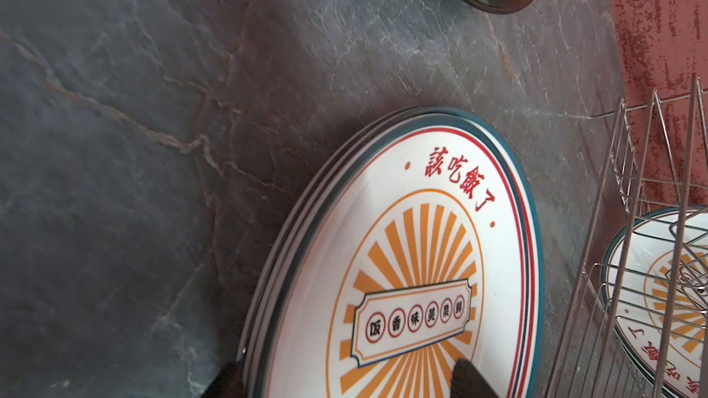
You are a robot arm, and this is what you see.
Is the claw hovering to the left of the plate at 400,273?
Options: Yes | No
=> Yes
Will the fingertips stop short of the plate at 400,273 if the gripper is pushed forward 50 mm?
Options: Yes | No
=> Yes
